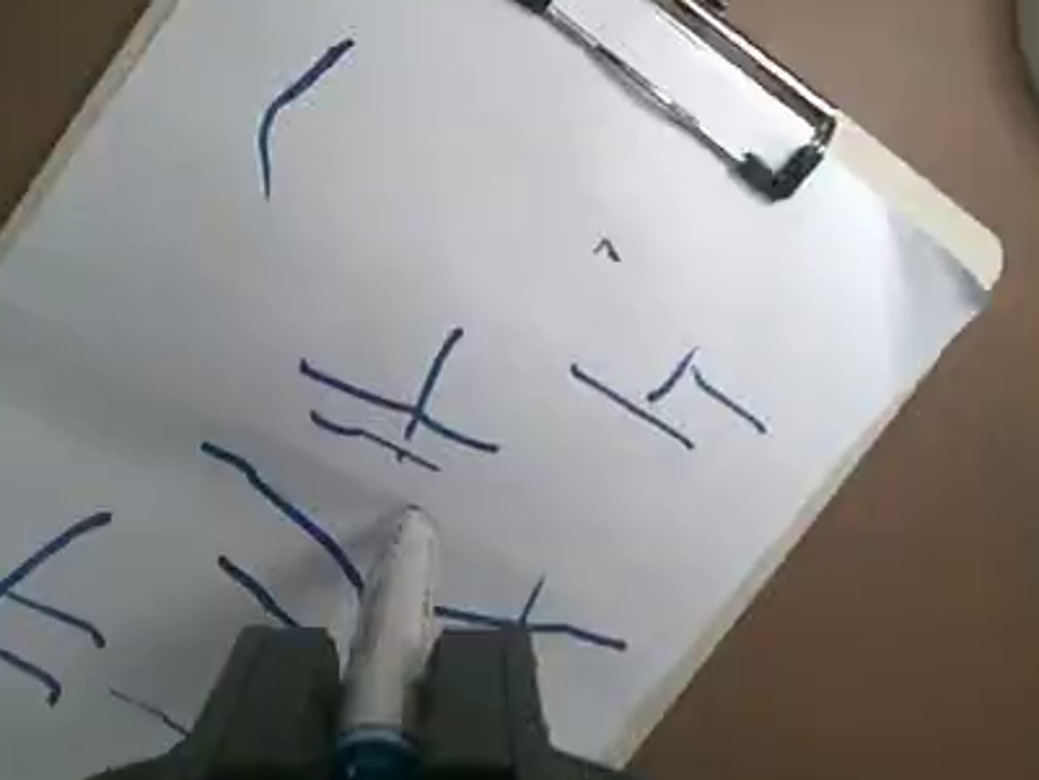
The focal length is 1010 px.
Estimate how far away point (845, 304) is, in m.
0.27
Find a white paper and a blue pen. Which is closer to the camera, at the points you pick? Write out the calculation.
White paper: at (213, 281), depth ≈ 25.7 cm
Blue pen: at (395, 646), depth ≈ 15.1 cm
Depths: 15.1 < 25.7
Closer to the camera: blue pen
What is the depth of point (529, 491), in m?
0.27
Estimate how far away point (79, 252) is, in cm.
25.4
